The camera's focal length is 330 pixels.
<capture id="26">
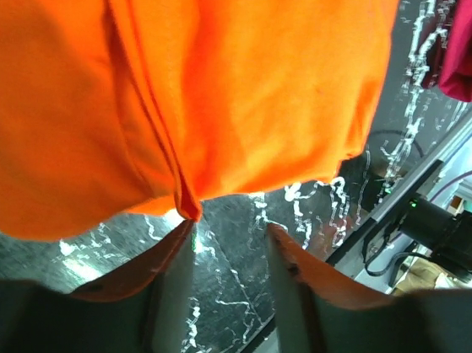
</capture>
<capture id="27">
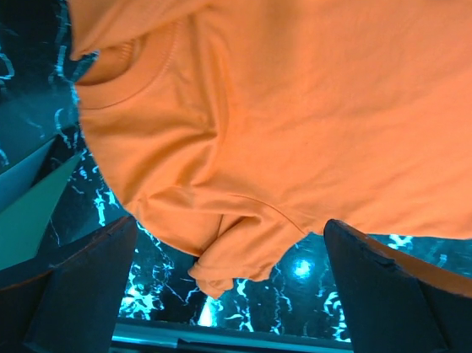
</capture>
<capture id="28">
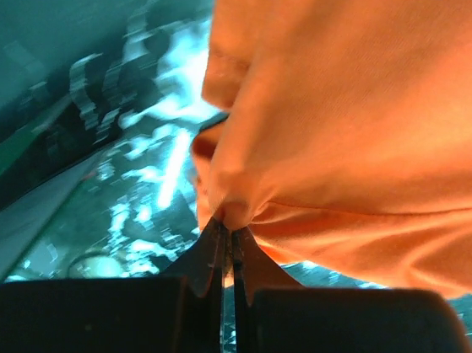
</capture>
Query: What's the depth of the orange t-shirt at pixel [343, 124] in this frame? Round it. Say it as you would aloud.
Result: Twelve centimetres.
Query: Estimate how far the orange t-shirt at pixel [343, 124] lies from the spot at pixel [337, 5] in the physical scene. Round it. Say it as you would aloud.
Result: Four centimetres.
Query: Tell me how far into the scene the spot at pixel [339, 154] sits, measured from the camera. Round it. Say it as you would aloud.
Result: Twelve centimetres.
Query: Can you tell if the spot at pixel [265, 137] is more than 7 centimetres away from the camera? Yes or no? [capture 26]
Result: Yes.
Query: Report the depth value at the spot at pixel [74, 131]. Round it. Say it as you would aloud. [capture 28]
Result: Seventeen centimetres.
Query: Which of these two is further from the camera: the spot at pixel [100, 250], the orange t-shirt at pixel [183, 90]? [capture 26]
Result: The spot at pixel [100, 250].
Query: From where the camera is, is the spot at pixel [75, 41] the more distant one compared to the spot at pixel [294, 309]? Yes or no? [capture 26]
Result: Yes.
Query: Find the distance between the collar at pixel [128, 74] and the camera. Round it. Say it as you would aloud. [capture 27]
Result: Twenty-eight centimetres.
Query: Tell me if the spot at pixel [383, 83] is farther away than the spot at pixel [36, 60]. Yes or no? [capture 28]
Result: No.
